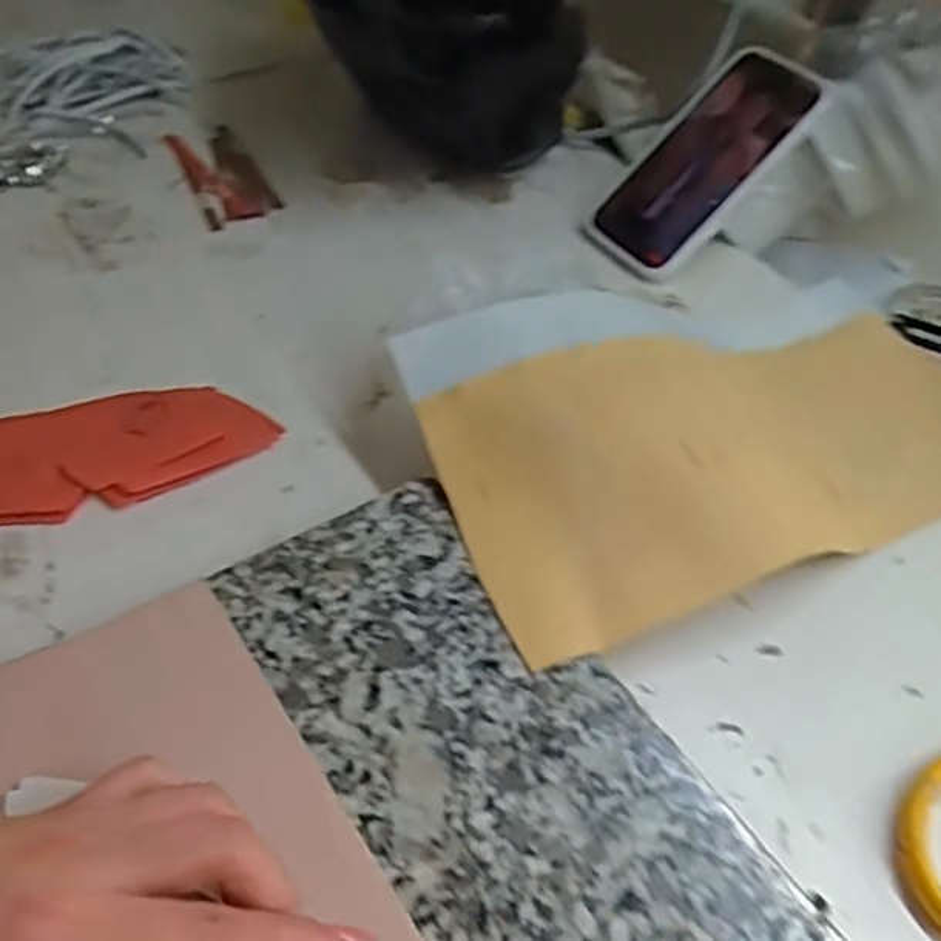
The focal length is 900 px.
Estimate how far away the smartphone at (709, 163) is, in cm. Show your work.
Edge pixels: (794, 62), (617, 259)
Actual span across the view: about 18.3 cm
Span in pixels = sqrt((794 - 617)^2 + (259 - 62)^2) = 265 px
Distance = focal length * actual span / span in pixels = 900 * 18.3 / 265 = 62.2 cm
